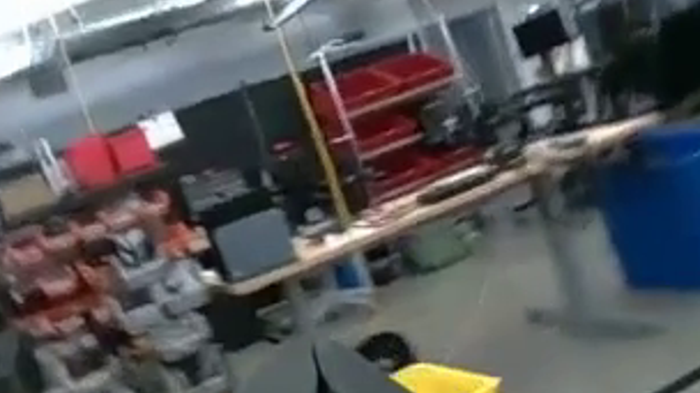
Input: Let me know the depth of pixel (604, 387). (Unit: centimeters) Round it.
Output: 250 centimeters
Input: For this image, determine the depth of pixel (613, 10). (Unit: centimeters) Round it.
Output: 477 centimeters
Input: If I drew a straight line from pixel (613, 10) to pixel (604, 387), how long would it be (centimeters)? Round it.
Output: 294 centimeters
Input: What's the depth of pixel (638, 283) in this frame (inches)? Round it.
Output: 129 inches
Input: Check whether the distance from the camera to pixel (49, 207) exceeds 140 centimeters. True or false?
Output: True
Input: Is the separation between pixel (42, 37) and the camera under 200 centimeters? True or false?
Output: False
